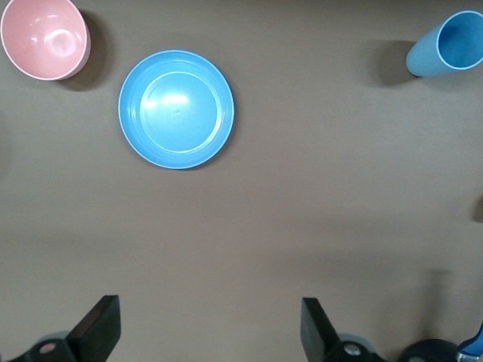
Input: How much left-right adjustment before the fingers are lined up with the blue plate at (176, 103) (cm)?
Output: Left: 8.7 centimetres
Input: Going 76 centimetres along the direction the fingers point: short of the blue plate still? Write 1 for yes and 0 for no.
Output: 0
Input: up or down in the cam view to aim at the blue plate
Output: Up
